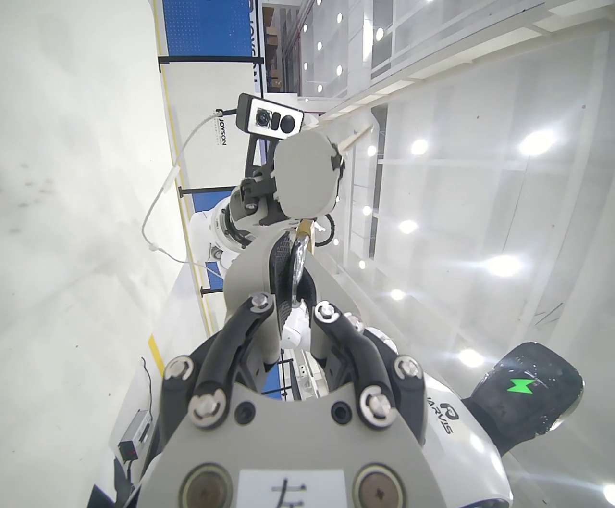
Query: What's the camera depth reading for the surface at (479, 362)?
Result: approx. 12.4ft
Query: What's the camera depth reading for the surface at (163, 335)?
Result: approx. 6.2ft
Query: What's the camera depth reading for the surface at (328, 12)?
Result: approx. 15.2ft
